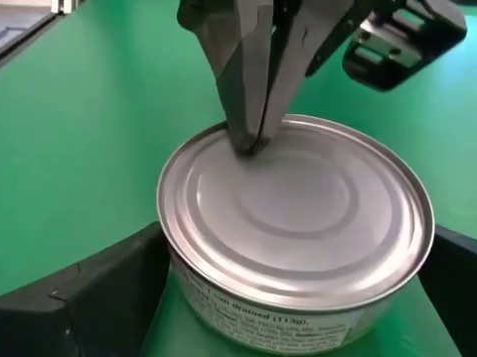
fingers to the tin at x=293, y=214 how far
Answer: 1.3 cm
